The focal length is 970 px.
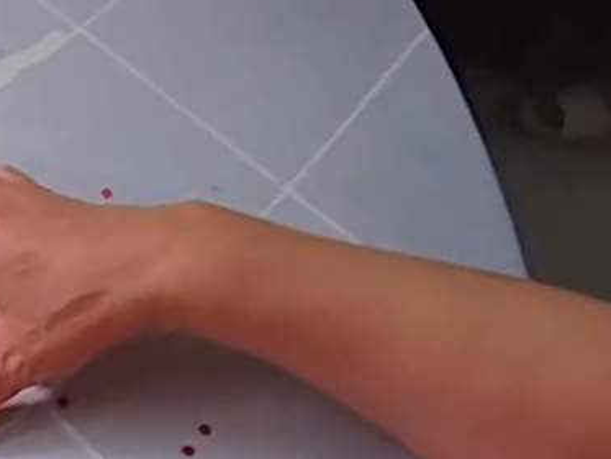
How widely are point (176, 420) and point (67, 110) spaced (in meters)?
0.190

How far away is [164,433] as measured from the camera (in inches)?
15.71

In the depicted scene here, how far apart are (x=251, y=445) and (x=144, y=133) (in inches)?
7.01

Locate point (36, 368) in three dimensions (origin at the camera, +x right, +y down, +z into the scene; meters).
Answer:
(-0.104, 0.054, 0.366)

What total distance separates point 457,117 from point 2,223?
0.874 feet

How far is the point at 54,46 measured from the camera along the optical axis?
53.1 centimetres

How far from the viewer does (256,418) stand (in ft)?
1.340

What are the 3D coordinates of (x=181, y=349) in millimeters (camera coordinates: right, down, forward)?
(-54, 52, 421)

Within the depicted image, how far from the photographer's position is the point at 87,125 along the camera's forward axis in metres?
0.500

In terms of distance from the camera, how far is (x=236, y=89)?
56.2cm

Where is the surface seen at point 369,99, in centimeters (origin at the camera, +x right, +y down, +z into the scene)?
(3.1, -6.9, 54.7)

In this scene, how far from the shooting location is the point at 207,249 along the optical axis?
36.3cm

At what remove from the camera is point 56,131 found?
1.631 feet

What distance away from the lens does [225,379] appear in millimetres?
416

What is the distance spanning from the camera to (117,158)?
0.488 meters
